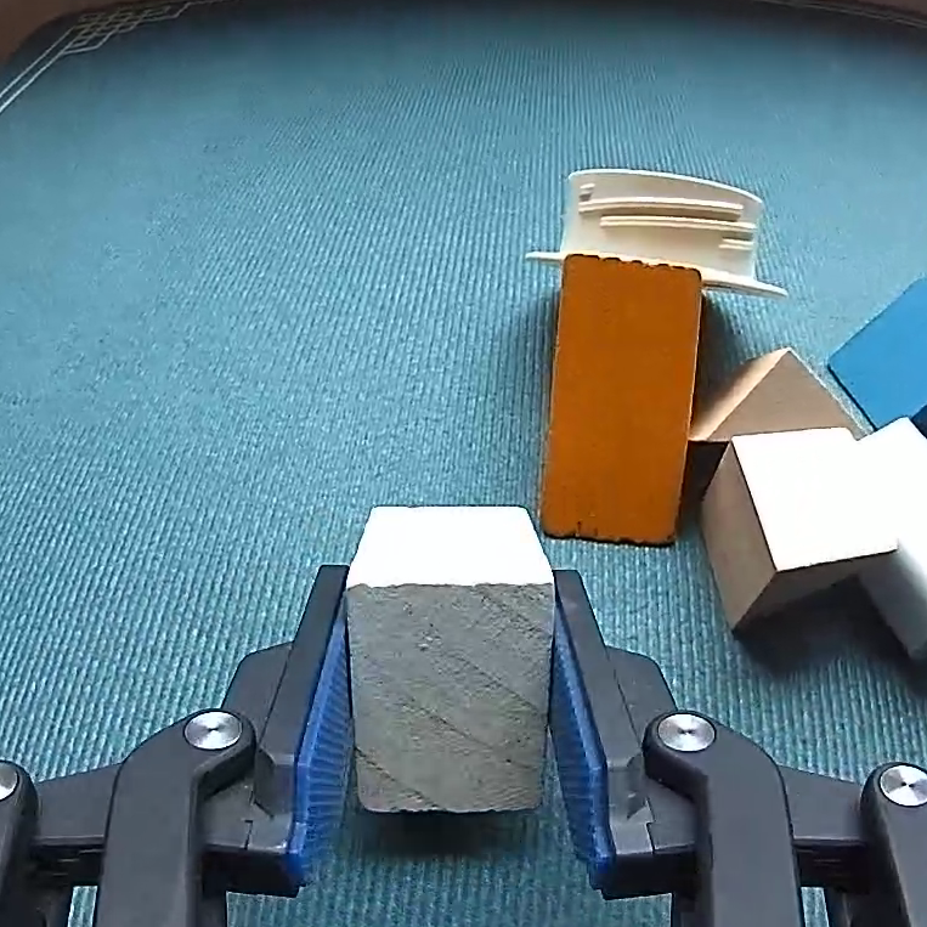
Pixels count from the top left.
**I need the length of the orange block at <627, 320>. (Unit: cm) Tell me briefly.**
Roughly 6.3 cm.

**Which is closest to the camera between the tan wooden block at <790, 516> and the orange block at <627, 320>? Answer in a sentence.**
I'd say the tan wooden block.

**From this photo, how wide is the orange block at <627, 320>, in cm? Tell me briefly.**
Best guess: 3.2 cm.

